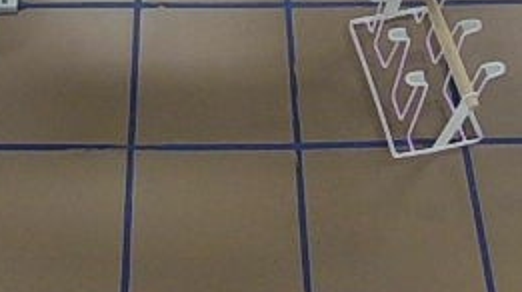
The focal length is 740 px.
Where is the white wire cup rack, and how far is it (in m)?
(411, 51), 1.139 m
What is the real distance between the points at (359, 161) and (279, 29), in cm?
24.1
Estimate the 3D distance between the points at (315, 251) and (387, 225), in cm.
10.6
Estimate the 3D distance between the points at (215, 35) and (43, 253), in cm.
40.8
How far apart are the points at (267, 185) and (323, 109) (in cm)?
14.5
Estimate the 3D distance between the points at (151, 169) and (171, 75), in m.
0.150
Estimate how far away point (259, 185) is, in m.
1.035
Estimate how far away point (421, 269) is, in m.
0.975
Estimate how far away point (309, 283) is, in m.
0.969
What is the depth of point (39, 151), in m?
1.061
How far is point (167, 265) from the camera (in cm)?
98.2
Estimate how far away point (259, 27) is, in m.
1.160
